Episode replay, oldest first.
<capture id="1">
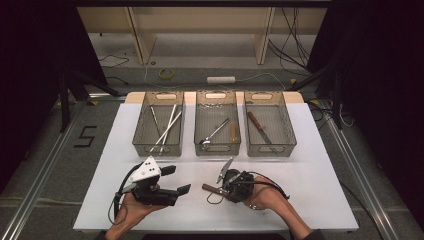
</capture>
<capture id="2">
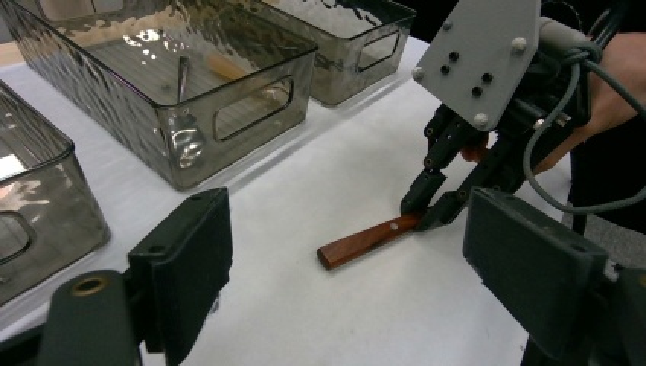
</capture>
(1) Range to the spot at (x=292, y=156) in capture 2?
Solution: Around 29.8 cm.
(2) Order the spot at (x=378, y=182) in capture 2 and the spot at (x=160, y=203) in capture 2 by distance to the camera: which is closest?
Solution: The spot at (x=160, y=203) in capture 2 is closest.
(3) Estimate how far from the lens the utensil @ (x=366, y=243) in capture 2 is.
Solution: About 23.1 cm.
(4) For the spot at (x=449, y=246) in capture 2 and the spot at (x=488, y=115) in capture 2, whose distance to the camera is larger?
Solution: I'd go with the spot at (x=449, y=246) in capture 2.
